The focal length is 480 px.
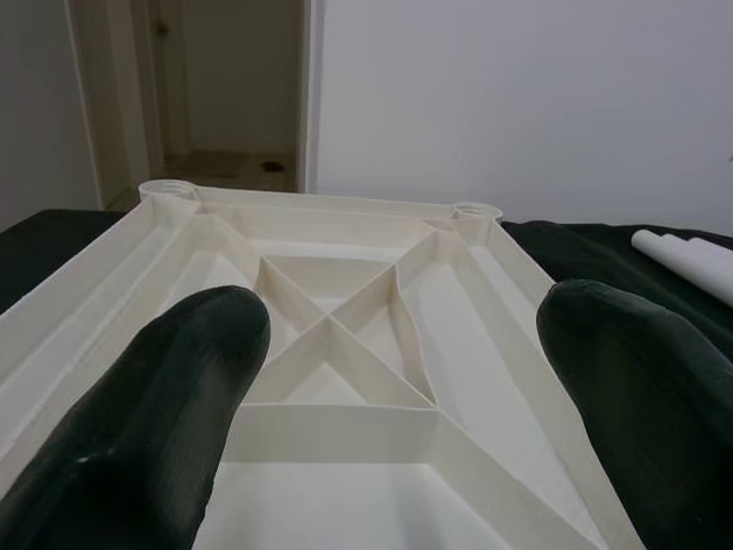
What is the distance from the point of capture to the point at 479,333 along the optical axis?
0.32 meters

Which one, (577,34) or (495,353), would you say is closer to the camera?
(495,353)

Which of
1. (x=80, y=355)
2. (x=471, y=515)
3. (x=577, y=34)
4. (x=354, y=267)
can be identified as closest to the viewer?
(x=471, y=515)

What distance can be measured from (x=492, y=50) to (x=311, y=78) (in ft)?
0.63

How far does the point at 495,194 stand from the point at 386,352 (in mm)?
346

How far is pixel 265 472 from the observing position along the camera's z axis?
0.20 m

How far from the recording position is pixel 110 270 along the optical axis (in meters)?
0.34

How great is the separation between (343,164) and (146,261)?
0.814ft

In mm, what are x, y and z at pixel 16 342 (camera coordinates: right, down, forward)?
(-179, 34, 245)

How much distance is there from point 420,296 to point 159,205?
0.26 metres

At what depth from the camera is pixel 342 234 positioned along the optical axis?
467mm

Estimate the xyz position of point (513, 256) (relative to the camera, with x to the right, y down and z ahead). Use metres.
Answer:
(0.130, -0.016, 0.418)

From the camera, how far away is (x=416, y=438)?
0.22 m

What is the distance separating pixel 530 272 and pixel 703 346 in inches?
12.92

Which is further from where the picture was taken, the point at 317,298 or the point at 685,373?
the point at 317,298

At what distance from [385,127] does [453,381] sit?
13.26 inches

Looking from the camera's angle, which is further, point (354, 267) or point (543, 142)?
point (543, 142)

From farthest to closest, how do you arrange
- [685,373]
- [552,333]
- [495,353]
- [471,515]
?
1. [495,353]
2. [471,515]
3. [552,333]
4. [685,373]

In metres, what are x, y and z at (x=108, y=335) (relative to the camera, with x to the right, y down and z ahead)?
(-0.137, 0.032, 0.254)

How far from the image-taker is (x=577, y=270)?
44.6 centimetres

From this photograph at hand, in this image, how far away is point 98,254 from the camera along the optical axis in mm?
337

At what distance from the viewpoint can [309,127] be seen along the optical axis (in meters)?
0.53

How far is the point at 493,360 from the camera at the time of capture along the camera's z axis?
296 mm
